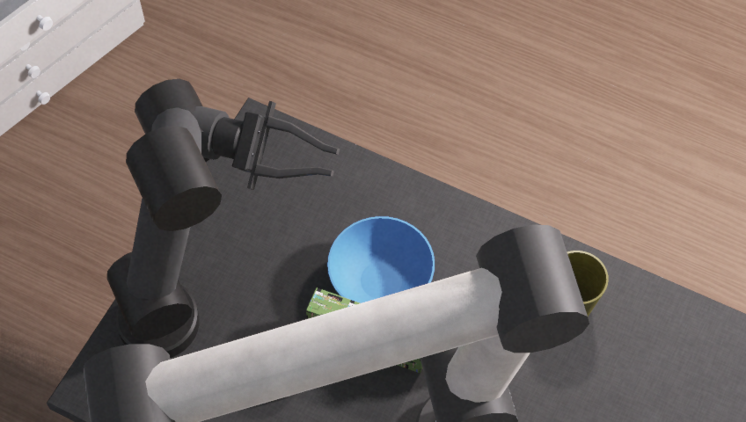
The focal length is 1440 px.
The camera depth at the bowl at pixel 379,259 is 7.5ft.
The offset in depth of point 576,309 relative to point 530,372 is -1.7ft.
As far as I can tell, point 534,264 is 5.6ft from the camera.
